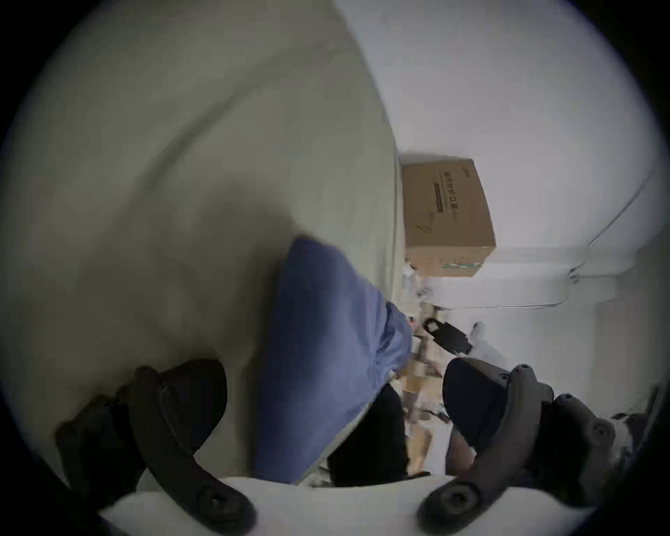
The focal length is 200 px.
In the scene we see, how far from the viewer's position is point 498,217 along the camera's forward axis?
1389mm

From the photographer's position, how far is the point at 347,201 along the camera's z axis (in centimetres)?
22.0

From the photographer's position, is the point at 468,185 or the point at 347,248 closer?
the point at 347,248

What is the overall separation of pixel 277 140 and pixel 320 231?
0.080 m

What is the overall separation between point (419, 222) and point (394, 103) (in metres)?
0.636

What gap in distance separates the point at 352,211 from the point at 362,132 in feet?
0.580

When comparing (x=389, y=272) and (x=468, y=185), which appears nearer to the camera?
(x=389, y=272)

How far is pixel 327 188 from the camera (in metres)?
0.174

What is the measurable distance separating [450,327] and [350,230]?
32.3cm

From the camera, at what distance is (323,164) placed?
16.7cm

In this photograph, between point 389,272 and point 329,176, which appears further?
point 389,272

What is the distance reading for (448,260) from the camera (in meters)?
1.027

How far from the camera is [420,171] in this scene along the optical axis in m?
1.071

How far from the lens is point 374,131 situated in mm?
400

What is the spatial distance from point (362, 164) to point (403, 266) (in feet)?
1.944

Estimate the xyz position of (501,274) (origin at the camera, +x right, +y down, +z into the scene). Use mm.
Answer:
(2700, 90, 2494)

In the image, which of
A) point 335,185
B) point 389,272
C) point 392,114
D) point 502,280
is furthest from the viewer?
point 502,280

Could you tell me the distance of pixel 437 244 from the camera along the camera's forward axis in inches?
35.53

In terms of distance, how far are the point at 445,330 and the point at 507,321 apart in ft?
12.992

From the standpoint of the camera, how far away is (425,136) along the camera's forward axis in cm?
88.3

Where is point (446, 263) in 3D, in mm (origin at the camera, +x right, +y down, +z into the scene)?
(665, -30, 1073)

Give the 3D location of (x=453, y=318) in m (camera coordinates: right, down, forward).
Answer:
(2.218, 0.927, 3.221)

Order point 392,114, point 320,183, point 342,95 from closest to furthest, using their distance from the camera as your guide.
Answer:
point 320,183, point 342,95, point 392,114
